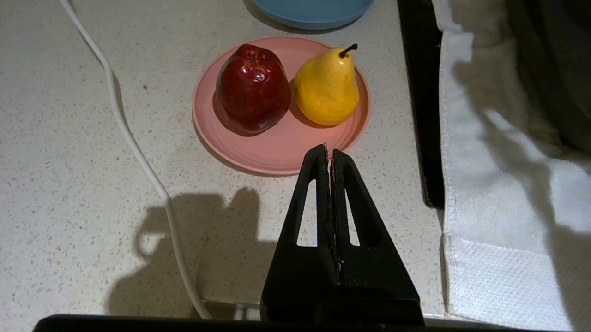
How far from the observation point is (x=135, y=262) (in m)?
0.269

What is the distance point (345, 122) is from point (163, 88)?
0.222 metres

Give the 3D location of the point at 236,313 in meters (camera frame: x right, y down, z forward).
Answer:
(-0.051, 0.120, 0.255)

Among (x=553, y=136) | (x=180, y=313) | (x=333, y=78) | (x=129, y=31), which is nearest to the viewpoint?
(x=180, y=313)

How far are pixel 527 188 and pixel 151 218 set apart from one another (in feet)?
1.239

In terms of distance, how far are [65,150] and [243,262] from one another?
22.8 centimetres

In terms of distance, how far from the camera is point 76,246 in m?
0.273

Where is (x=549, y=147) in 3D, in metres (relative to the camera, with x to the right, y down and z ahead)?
(0.283, -0.027, 0.333)

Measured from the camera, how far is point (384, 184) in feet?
1.042

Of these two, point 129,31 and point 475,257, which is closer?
point 475,257

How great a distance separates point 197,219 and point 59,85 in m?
0.251

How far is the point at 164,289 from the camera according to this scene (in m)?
0.259

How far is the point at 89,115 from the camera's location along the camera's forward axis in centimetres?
34.0

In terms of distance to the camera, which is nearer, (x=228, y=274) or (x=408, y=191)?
(x=228, y=274)

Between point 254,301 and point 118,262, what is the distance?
0.127 m

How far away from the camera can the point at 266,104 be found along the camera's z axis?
0.285 meters

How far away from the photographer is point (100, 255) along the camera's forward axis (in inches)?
10.64

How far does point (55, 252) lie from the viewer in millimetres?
270

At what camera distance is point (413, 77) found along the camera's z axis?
39.0 cm

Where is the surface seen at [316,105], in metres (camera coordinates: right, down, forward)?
(0.021, -0.067, 0.306)

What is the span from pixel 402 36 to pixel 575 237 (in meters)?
0.318

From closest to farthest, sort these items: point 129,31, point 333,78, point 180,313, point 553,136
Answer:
point 180,313 → point 333,78 → point 553,136 → point 129,31

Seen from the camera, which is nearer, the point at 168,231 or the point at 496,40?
the point at 168,231
